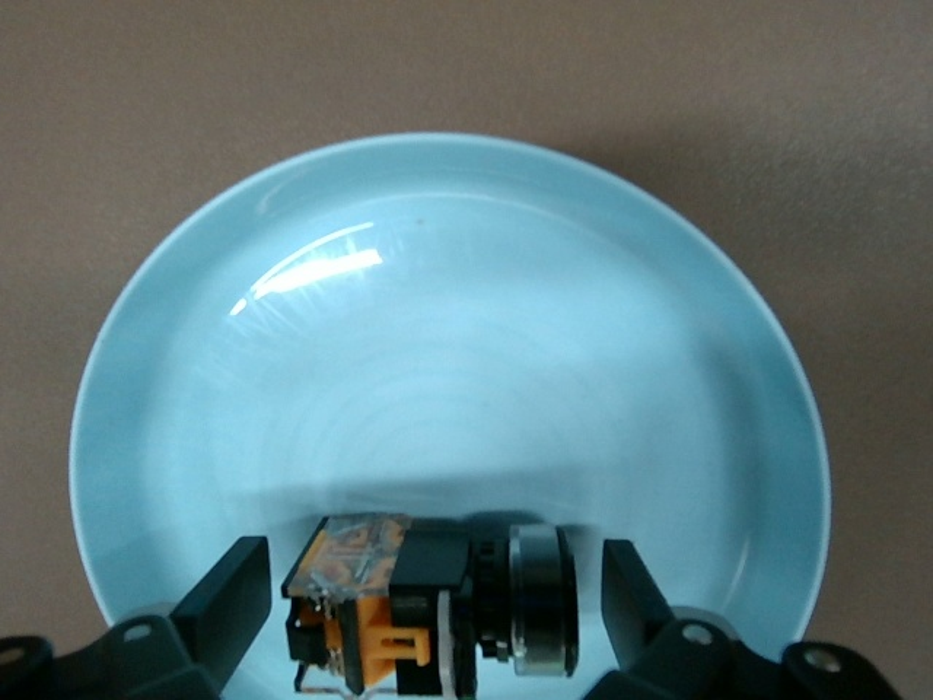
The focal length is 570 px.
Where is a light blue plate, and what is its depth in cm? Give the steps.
Position in the image: (435, 324)
Edges: (99, 337), (829, 489)
Apparent size = sqrt((829 - 99)^2 + (489 - 337)^2) = 746 px
Real size ≈ 17.3 cm
Distance = focal length * real size / apparent size = 570 * 17.3 / 746 = 13.2 cm
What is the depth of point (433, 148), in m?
0.122
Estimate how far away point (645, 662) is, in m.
0.093
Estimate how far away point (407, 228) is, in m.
0.133
